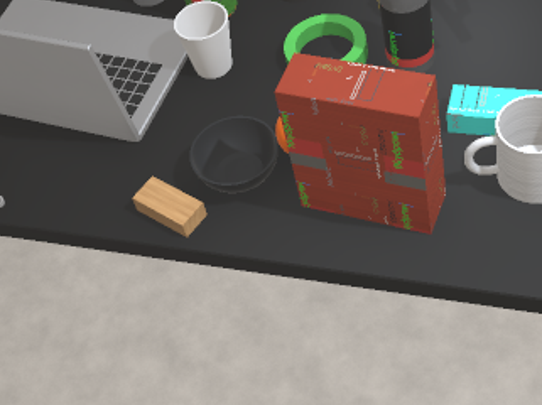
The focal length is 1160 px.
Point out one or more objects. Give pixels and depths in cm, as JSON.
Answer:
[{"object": "bottle", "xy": [406, 10], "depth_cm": 137.7}]

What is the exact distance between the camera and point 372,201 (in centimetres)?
130.7

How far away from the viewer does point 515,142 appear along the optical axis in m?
1.355

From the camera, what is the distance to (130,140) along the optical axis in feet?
4.833

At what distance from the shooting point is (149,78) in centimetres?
152.2

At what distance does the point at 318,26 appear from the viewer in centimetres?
151.9

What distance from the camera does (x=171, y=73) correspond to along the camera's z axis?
59.92 inches

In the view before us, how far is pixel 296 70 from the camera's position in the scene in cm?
122.4

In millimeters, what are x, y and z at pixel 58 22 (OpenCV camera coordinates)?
(-302, -255, 1622)

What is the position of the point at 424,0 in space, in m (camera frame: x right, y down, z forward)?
(0.182, -0.239, 1.379)

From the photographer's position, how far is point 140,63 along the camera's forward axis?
154.2 cm
